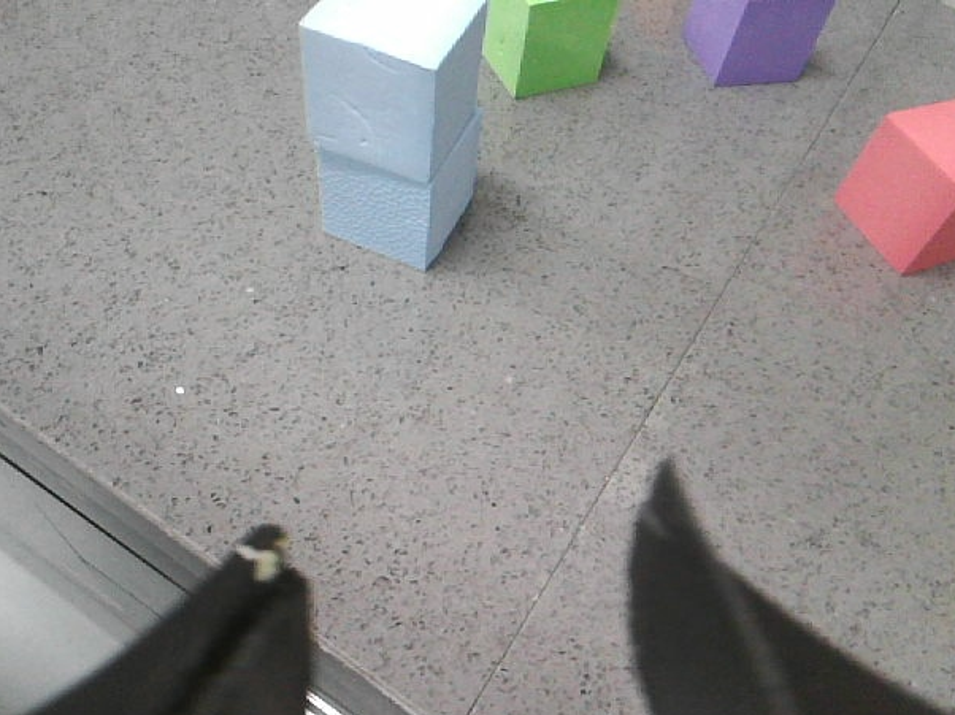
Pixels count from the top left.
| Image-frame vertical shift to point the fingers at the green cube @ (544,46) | up |
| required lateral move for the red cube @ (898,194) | right |
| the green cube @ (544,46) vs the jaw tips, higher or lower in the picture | higher |
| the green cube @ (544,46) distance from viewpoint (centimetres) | 46.2 |
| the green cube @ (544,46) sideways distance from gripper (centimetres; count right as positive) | +5.1 |
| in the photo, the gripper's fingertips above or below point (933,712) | above |
